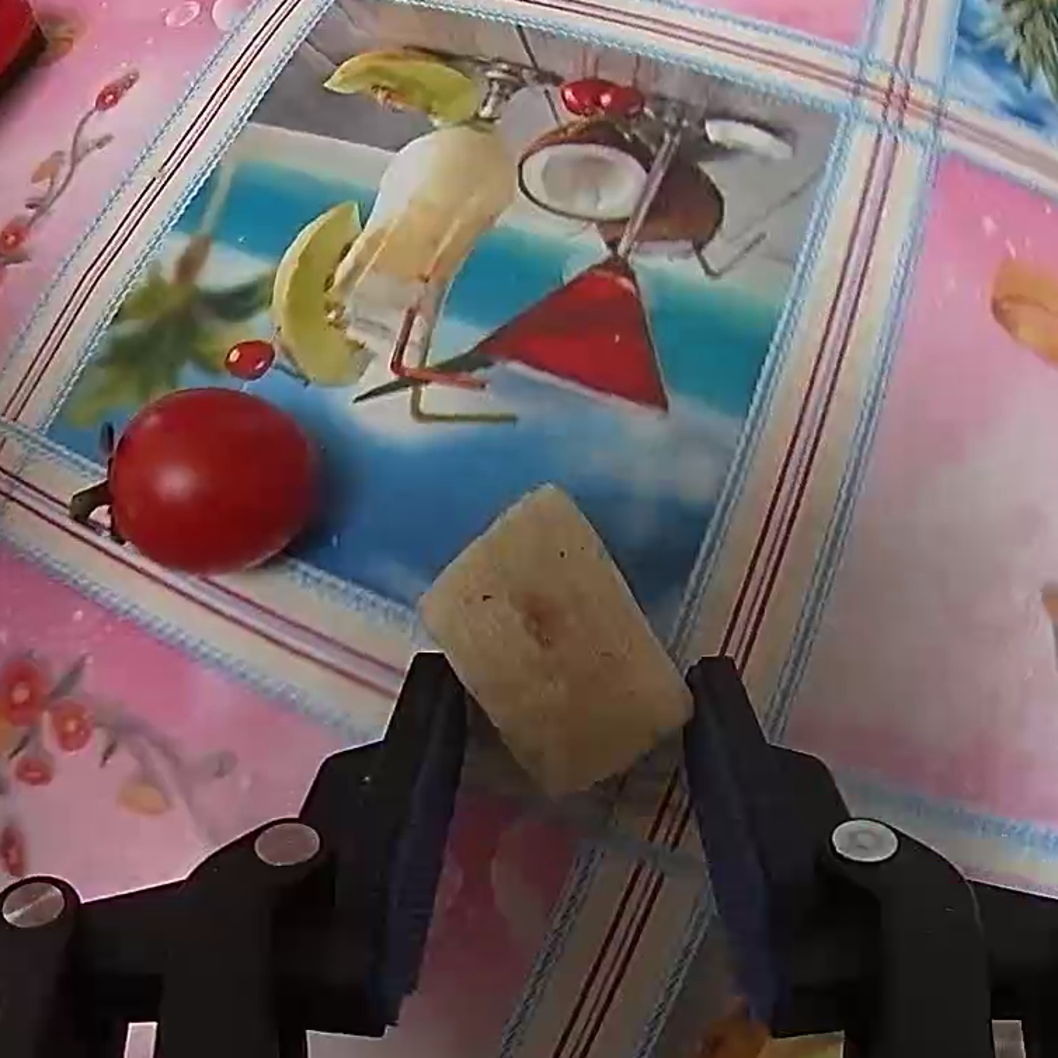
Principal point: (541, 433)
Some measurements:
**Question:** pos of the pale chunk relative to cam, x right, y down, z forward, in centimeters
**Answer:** (-0.1, 2.4, 10.4)

